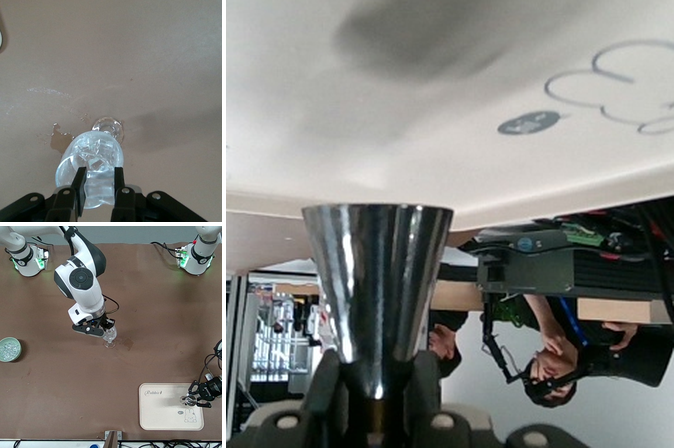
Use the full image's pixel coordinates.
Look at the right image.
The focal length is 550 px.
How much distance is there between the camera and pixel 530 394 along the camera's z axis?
2.008 m

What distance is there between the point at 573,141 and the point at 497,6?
0.336ft

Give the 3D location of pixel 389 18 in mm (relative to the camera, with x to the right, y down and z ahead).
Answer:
(-14, -46, 120)

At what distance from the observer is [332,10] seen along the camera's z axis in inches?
4.57

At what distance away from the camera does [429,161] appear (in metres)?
0.243

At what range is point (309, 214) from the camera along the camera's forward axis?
0.139 metres

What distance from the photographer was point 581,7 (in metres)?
0.114

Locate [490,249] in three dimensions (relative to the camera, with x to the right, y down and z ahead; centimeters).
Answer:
(3.7, 2.4, 52.8)

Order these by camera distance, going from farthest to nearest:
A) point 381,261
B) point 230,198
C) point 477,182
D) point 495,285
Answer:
1. point 495,285
2. point 230,198
3. point 477,182
4. point 381,261

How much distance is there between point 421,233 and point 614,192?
0.146m

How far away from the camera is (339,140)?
0.214 metres

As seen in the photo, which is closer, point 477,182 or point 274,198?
point 477,182

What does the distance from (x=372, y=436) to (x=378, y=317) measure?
29 mm

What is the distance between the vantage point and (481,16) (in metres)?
0.118

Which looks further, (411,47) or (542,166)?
(542,166)

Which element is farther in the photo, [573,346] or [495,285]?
[573,346]

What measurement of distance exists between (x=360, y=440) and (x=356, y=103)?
10.0 cm

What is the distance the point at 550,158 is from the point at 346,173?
0.103m

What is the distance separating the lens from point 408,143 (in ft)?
0.709

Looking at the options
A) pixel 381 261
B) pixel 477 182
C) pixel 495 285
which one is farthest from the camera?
pixel 495 285

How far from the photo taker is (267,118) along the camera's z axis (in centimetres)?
19.0

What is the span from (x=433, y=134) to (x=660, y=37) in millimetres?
96

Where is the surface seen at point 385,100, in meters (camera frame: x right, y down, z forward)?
(-0.020, -0.039, 0.170)
